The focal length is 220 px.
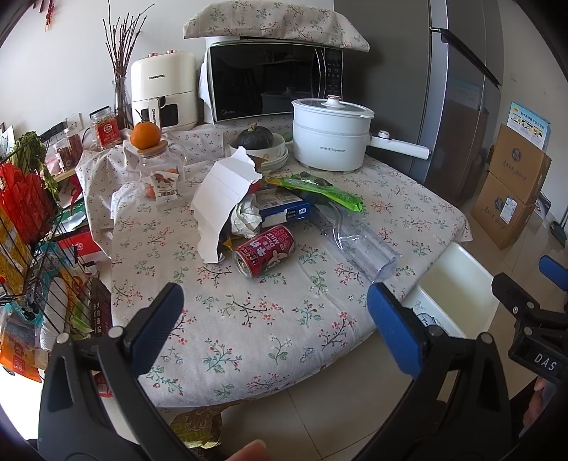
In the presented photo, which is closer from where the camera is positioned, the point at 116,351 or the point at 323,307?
the point at 116,351

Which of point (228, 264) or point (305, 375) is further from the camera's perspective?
point (228, 264)

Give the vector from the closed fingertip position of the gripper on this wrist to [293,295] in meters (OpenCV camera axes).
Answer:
(0.026, 0.067, 0.166)

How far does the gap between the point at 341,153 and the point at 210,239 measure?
1.282ft

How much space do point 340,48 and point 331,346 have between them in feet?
2.72

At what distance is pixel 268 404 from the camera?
388 mm

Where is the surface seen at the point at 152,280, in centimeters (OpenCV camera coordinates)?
(-19.8, 9.3, 30.7)

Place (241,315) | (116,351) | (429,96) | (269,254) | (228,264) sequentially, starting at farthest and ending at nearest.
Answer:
(429,96) → (228,264) → (269,254) → (241,315) → (116,351)

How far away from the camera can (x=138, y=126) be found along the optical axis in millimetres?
408

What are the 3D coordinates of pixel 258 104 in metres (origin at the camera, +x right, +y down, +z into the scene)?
(-0.049, -0.373, 0.610)

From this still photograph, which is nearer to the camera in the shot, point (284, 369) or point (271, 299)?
point (284, 369)

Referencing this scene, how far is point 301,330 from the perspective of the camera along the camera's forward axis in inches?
9.91

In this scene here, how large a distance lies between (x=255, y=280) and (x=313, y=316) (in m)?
0.10

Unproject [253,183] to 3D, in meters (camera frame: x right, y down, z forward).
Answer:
(-0.032, -0.060, 0.323)

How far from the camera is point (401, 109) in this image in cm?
60.7

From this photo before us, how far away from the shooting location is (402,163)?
696 mm

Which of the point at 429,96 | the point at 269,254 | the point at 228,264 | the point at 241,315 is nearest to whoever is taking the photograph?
the point at 241,315

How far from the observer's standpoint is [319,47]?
52.8 centimetres

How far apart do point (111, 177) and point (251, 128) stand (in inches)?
19.74

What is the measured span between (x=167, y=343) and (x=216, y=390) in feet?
0.30

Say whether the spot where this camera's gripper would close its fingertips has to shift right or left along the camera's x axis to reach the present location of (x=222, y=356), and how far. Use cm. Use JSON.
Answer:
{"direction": "left", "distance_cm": 6.3}

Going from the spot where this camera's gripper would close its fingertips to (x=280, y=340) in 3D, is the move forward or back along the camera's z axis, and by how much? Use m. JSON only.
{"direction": "forward", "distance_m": 0.112}

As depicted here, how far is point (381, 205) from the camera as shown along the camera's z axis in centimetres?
46.0

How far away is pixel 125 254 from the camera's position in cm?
34.8

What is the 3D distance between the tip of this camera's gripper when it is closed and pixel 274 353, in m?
0.16

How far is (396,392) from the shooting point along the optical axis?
37.3 centimetres

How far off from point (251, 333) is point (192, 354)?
0.08 meters
